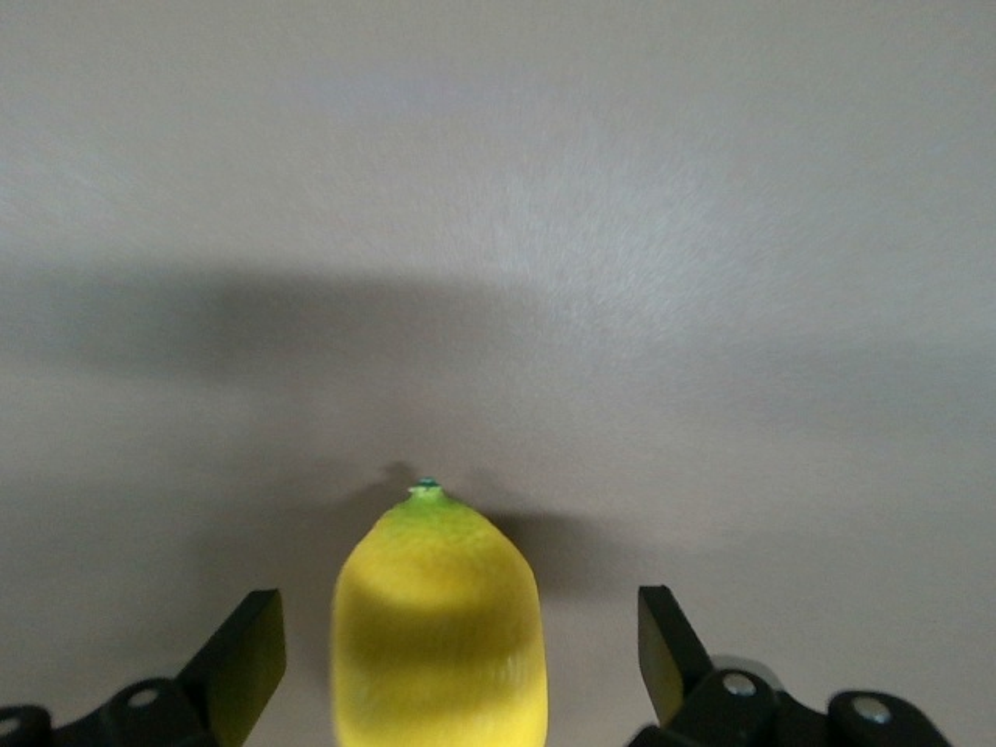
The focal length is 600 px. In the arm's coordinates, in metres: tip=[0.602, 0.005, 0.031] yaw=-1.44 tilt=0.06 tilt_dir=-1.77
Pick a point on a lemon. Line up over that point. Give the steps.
Lemon: at (438, 629)
Where the gripper would land: (462, 595)
Error right in the image ~ -0.006 m
Error up in the image ~ 0.004 m
Image right, in the arm's axes = (cos(yaw), sin(yaw)) = (cos(-1.44), sin(-1.44)) = (0.130, -0.991)
Image up, in the arm's axes = (-sin(yaw), cos(yaw)) = (0.991, 0.130)
Move = error right * image right + error up * image up = -0.006 * (0.130, -0.991) + 0.004 * (0.991, 0.130) = (0.003, 0.006) m
Goal = tip + move = (0.602, 0.005) + (0.003, 0.006) = (0.605, 0.011) m
Distance to move = sqrt(0.003**2 + 0.006**2) = 0.007 m
Lined up already (within 0.02 m)? 0.007 < 0.02, so yes
